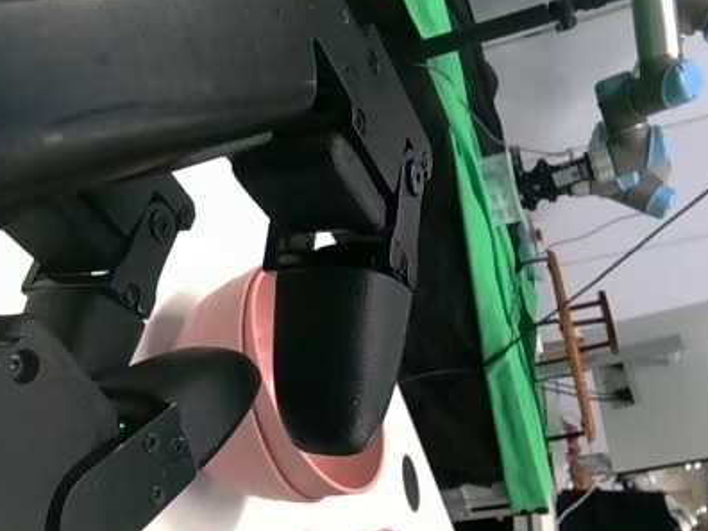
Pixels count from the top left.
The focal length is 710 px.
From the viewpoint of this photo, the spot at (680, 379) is 70.8 in away.
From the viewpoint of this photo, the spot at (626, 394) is 72.6 in away.
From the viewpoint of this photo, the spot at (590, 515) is 76.4 in away.
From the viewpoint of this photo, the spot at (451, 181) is 41.0 in away.
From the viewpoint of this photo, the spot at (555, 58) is 91.3 in away.
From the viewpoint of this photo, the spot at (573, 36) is 89.8 in away.
